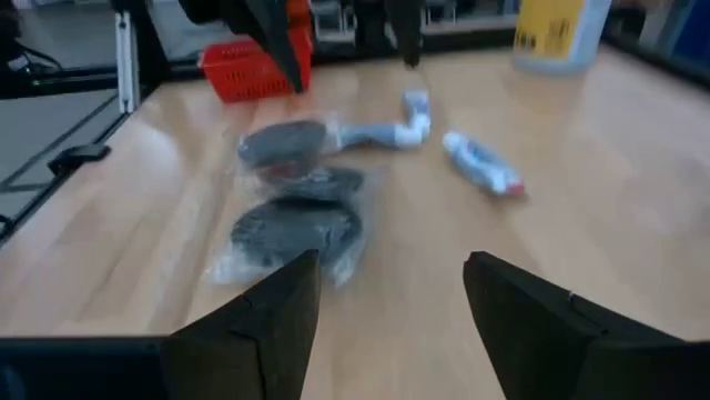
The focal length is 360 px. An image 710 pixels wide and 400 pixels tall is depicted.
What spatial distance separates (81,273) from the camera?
0.900ft

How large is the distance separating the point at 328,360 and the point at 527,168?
0.814ft

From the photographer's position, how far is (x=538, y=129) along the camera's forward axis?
1.272ft

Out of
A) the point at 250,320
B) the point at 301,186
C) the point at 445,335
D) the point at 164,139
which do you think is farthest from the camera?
the point at 164,139

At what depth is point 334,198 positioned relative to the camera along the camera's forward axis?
28.4 centimetres

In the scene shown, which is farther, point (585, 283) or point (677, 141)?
point (677, 141)

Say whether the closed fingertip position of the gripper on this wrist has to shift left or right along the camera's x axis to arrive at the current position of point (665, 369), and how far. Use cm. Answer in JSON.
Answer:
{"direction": "right", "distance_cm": 2.8}

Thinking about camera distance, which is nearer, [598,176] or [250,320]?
[250,320]

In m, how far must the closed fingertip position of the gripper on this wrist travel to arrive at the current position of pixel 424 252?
0.16

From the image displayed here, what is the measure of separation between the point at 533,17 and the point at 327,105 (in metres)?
0.30

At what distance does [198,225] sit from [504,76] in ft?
1.46

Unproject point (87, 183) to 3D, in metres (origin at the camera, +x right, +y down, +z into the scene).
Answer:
(-0.279, -0.019, 0.373)

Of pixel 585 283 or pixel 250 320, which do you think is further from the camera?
pixel 585 283

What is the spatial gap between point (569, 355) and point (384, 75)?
53.0cm

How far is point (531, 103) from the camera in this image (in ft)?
1.43

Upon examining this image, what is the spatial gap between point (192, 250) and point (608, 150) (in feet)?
1.27

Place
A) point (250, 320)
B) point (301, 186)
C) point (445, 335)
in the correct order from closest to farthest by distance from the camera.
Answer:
point (250, 320) → point (445, 335) → point (301, 186)

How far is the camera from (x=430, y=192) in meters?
0.32

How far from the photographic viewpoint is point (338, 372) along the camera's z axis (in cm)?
20.1

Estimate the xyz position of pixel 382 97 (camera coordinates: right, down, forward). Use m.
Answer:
(0.035, -0.140, 0.484)

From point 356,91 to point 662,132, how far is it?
13.78 inches

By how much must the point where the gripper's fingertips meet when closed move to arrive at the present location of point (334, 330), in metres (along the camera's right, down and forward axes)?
(-0.024, 0.060, 0.113)

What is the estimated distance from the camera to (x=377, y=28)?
0.57m

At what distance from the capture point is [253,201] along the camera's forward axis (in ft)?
1.07

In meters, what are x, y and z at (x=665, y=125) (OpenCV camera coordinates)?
(0.323, -0.081, 0.376)

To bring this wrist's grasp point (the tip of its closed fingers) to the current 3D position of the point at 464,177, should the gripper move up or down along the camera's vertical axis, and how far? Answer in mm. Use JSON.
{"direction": "up", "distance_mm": 42}

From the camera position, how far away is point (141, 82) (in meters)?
0.56
